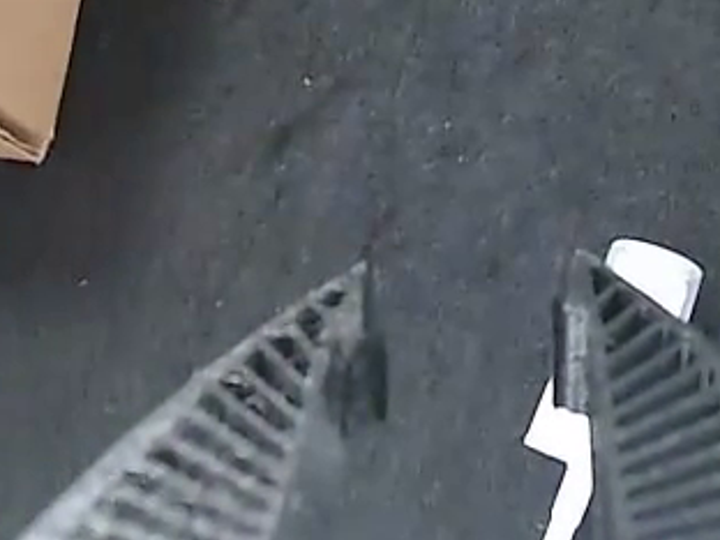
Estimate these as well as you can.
<question>Which is the far one, the spot at pixel (x=506, y=199) or the spot at pixel (x=192, y=508)?</question>
<answer>the spot at pixel (x=506, y=199)</answer>
<question>Next, the distance between the spot at pixel (x=640, y=105) and the spot at pixel (x=444, y=340). Answer in mm.</question>
<answer>63mm</answer>
<question>Camera distance of the spot at pixel (x=711, y=197)? Answer in mm.</question>
<answer>205mm</answer>
<question>How far back from the lens is the spot at pixel (x=345, y=1)? Answer in mm.</question>
<answer>224mm</answer>
